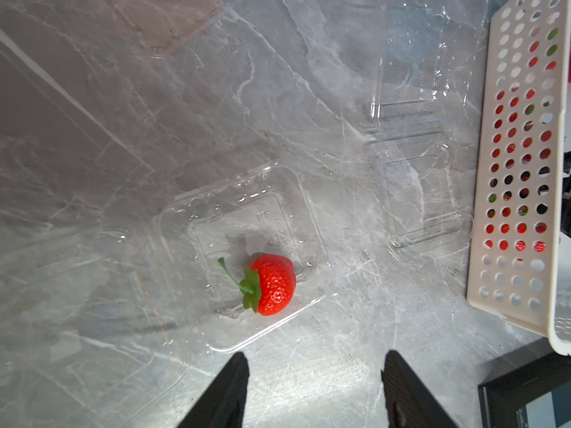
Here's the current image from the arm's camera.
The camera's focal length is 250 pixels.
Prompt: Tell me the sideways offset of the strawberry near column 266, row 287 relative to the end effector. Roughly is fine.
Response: left: 4 cm

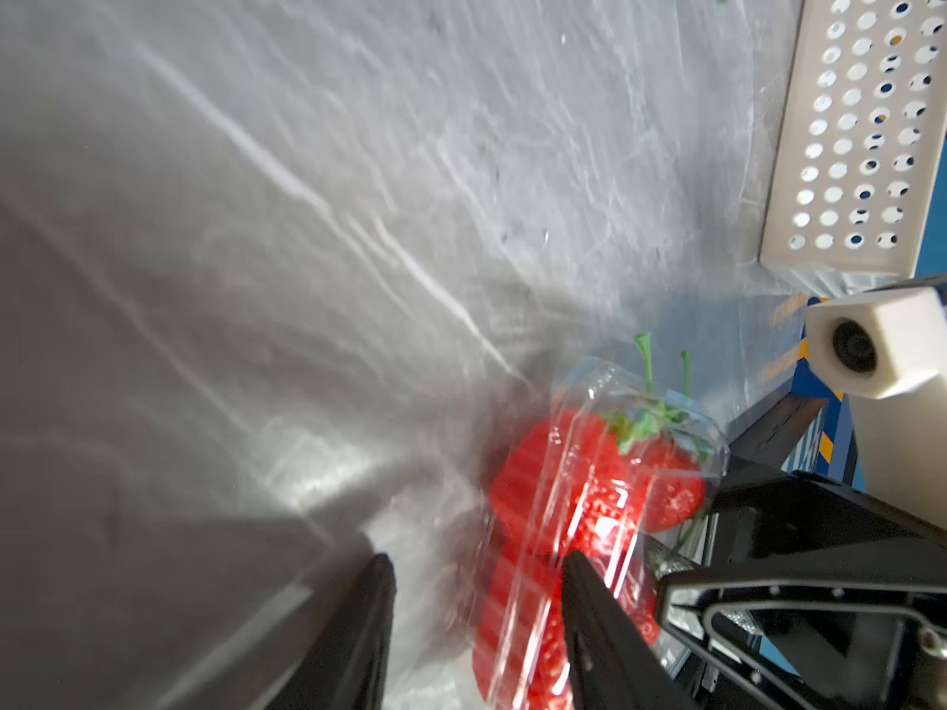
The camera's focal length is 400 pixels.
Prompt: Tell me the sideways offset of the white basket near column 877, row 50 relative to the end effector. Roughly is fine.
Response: right: 25 cm

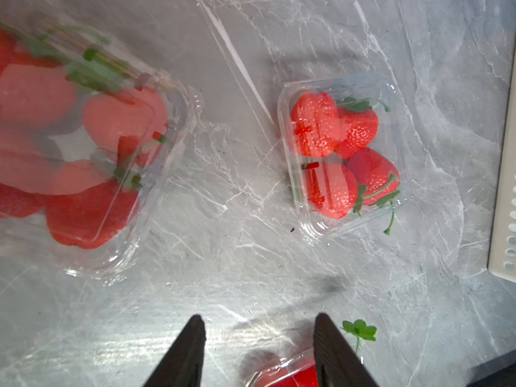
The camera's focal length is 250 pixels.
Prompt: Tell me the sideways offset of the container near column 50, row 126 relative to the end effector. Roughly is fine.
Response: left: 9 cm

